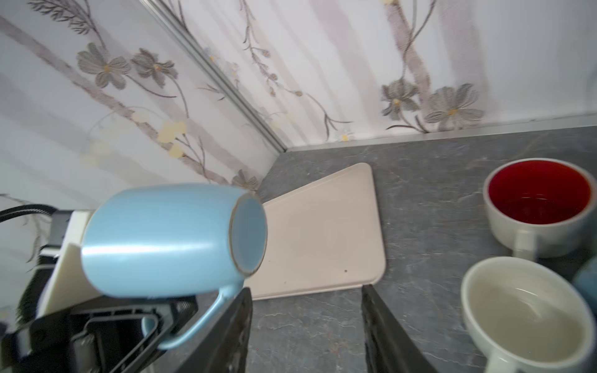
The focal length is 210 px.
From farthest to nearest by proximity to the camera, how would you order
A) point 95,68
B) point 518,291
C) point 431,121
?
point 95,68, point 431,121, point 518,291

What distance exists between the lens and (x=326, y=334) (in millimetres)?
349

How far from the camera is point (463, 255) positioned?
301 mm

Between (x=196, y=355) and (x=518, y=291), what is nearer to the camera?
(x=196, y=355)

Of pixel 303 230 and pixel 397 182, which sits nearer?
pixel 397 182

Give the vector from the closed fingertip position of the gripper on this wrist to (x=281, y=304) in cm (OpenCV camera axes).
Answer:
(-4.9, 19.1, 34.0)

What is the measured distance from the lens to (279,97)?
0.662 m

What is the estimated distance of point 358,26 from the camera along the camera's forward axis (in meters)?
0.403

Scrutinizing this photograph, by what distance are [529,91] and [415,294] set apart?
14.20 inches

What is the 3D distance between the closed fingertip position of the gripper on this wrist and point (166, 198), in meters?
0.109

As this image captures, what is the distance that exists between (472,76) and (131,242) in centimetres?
51.1

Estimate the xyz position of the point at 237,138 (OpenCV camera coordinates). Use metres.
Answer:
(-0.249, -0.141, 0.771)

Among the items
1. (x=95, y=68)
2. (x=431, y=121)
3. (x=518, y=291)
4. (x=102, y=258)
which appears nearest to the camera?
(x=102, y=258)

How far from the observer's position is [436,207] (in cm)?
36.2

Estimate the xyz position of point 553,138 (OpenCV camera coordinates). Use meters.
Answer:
(0.375, -0.058, 0.319)

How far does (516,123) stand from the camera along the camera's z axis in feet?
1.265

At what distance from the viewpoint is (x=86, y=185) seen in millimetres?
516

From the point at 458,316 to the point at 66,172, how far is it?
806mm

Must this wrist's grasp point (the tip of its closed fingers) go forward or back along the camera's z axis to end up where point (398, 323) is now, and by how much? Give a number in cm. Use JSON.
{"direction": "back", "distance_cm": 2.1}

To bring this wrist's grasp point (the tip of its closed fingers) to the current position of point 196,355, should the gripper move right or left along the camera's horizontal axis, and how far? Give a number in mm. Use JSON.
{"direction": "left", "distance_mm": 30}

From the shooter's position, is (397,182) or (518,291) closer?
(518,291)

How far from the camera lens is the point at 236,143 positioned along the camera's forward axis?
768mm

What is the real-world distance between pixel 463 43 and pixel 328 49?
24.8 cm

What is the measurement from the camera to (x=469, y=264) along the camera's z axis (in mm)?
290

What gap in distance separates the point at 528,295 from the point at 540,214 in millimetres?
103

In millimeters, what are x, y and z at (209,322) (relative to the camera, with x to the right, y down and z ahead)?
(-191, 266, 417)

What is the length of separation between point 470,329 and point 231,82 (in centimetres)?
79.0
